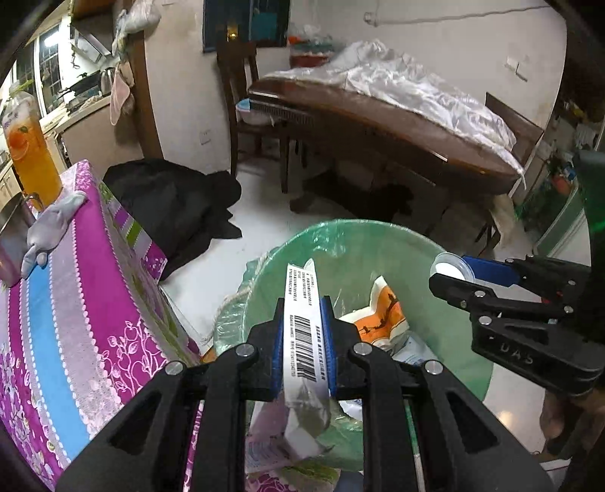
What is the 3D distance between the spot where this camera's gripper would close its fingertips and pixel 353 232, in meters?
0.149

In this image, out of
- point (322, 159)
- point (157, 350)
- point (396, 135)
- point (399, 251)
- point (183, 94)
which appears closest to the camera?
point (157, 350)

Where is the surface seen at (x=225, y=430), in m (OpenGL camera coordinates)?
(-0.019, -0.043, -0.041)

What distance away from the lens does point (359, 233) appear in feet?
0.853

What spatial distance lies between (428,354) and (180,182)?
1.340 metres

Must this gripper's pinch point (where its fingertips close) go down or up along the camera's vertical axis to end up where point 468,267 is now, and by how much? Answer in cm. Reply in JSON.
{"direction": "up", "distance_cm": 2.0}

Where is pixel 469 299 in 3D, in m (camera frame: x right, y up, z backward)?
(0.100, -0.030, -0.112)

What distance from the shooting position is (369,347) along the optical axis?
3.02 inches

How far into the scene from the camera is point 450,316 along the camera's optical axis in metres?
0.235

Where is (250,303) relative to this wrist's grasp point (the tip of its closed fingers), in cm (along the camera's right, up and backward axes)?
(-4.5, -1.0, -5.7)

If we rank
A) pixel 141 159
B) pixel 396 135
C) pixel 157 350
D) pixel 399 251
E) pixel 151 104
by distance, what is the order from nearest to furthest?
pixel 157 350 < pixel 399 251 < pixel 396 135 < pixel 151 104 < pixel 141 159

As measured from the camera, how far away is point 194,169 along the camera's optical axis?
1.392 metres

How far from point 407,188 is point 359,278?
118.2 cm

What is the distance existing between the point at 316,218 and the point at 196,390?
1271 mm

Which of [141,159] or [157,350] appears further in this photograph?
[141,159]

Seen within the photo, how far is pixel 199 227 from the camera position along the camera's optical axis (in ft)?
3.648

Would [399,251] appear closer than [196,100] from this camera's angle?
Yes

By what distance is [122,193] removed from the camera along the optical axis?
0.924 meters

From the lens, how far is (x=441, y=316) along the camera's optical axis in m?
0.248

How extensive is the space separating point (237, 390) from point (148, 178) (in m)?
1.351

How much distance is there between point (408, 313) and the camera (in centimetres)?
28.6

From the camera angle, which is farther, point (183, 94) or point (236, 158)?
point (236, 158)

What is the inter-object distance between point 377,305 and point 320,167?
153.2 cm

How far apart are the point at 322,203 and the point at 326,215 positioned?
4.30 inches

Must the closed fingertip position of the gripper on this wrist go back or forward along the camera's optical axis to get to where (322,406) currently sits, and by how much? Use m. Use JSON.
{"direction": "back", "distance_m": 0.060}

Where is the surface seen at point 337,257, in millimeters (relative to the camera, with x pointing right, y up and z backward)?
(38, -8, -265)

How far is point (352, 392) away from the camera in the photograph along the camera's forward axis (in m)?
0.063
